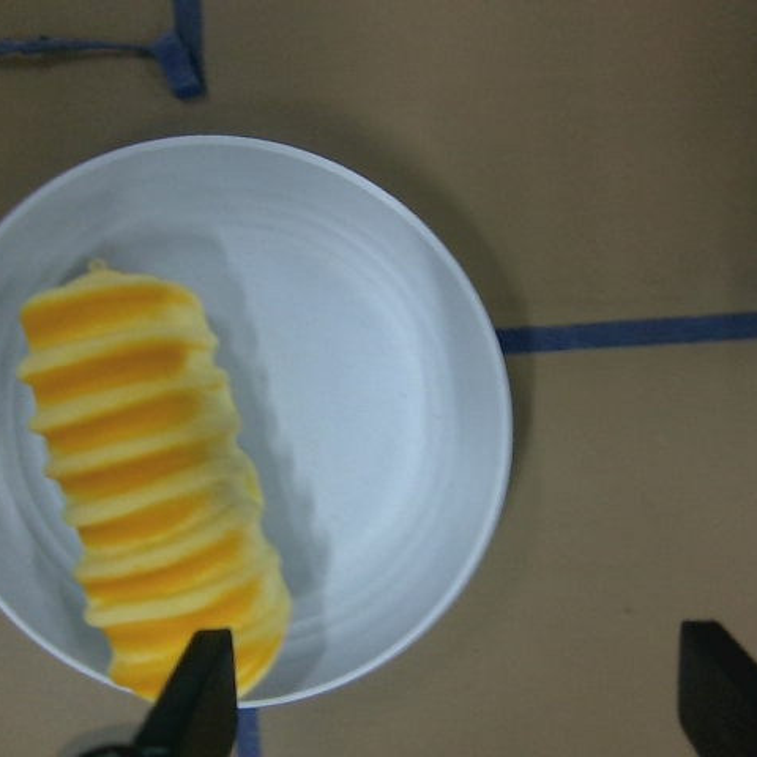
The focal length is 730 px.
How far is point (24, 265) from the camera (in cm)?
24.9
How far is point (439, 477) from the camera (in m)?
0.273
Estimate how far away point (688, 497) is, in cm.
27.7
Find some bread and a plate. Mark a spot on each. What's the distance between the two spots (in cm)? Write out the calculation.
Bread: pixel (149, 481), depth ≈ 22.9 cm
Plate: pixel (365, 396), depth ≈ 27.2 cm
Gap across the image ≈ 7.0 cm
Depth gap = 27.2 - 22.9 = 4.3 cm
Straight-line distance = √(gap across the image² + depth gap²) = √(7.0² + 4.3²) = 8.2 cm
